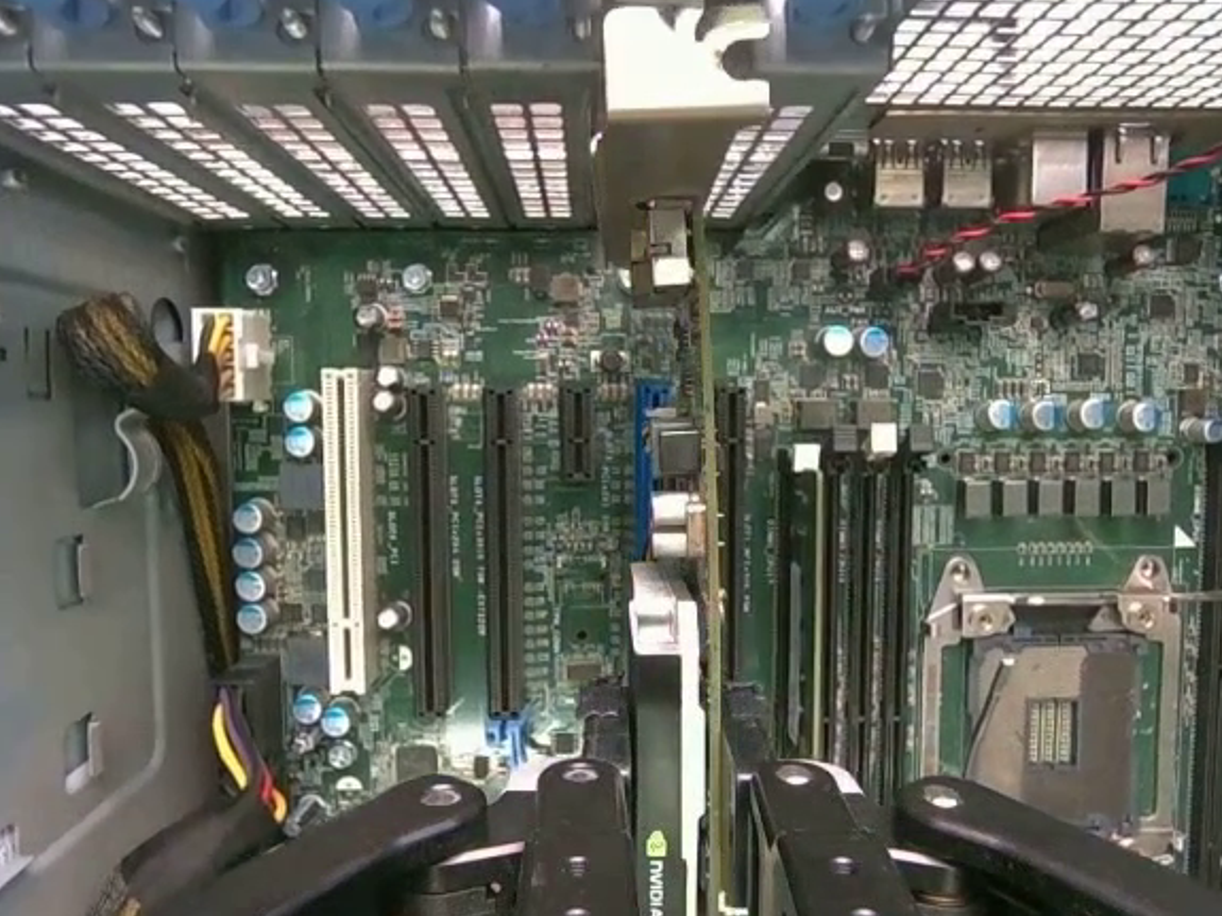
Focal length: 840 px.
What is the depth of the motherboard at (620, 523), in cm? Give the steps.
Actual span ≈ 27.1 cm
Edges: (235, 515), (1206, 536)
Apparent span = √((1206 − 235)² + (536 − 515)²) = 971 px
Depth = focal length × actual span / apparent span = 840 × 27.1 / 971 = 23.4 cm
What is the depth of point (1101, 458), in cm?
23.5
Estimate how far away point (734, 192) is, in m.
0.190
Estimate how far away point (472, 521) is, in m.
0.231
